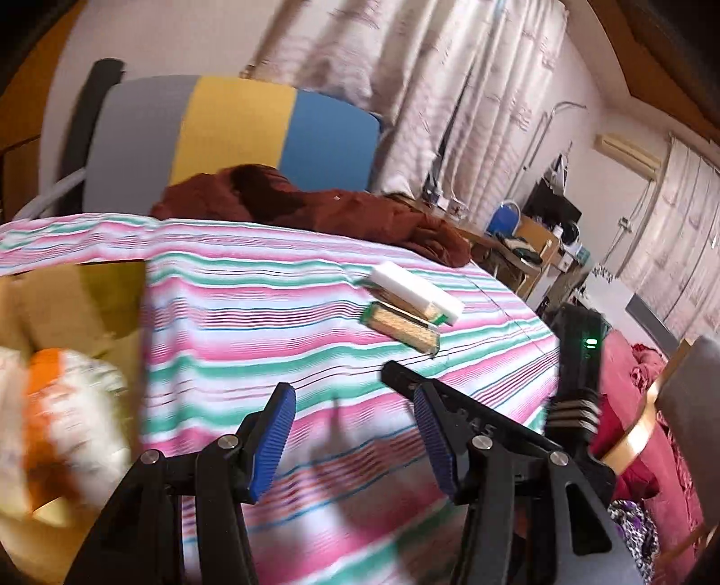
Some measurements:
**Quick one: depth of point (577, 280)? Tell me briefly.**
It's 208.5 cm away.

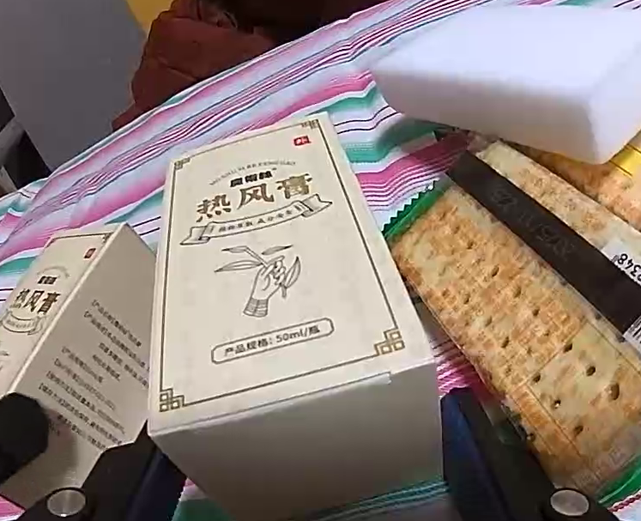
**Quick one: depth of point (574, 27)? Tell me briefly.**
It's 12.9 cm away.

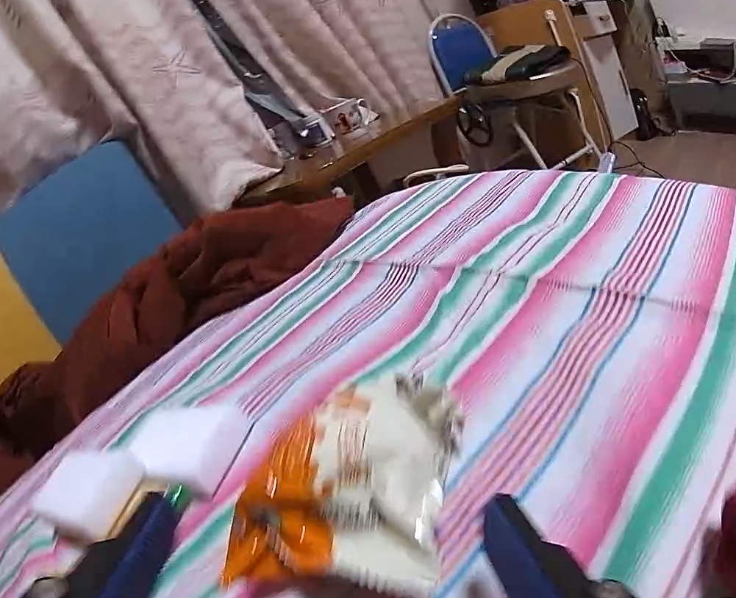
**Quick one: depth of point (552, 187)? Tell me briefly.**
It's 38.9 cm away.

